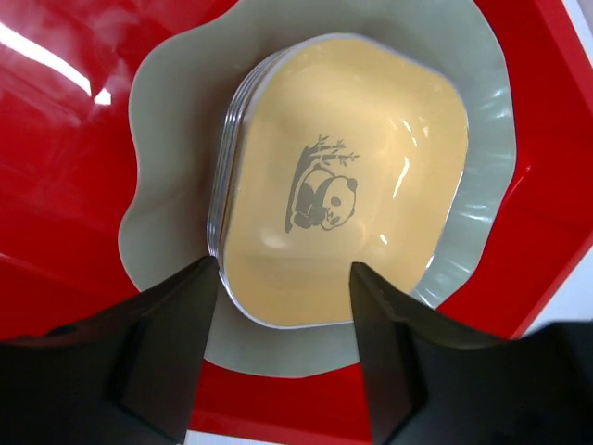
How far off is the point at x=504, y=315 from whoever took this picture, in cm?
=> Around 29.6 cm.
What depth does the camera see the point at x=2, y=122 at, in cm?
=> It's 17.2 cm away.
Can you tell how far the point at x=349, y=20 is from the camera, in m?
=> Around 0.163 m.
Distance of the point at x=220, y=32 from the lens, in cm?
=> 13.9 cm from the camera.
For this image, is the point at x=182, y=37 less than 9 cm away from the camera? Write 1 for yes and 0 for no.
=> 0
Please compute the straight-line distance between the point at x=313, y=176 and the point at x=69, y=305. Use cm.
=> Somewhere around 15.4 cm.
